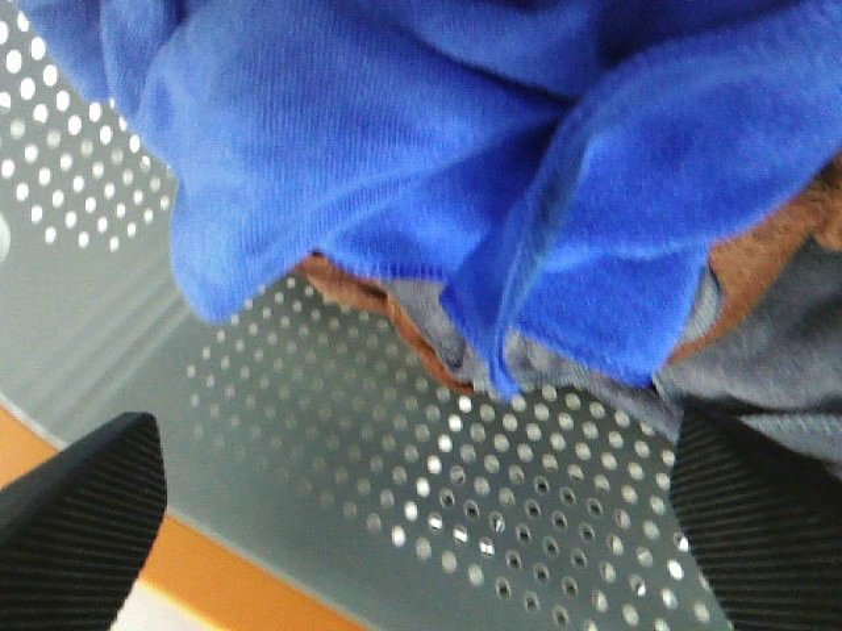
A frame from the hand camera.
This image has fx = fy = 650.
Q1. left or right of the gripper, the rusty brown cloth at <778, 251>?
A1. For the rusty brown cloth at <778, 251>, it's right.

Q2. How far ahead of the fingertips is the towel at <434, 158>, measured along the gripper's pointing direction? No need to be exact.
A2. About 2 in.

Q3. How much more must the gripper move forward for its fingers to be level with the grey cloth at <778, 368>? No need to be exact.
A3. Around 3 in to go.

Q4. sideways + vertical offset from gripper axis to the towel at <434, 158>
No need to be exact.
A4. Adjust 0 in right and 2 in up.

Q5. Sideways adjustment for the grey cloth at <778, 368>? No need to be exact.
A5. Maybe 4 in right.

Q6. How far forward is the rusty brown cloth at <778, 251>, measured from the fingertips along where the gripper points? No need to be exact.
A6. The rusty brown cloth at <778, 251> is 3 in ahead.

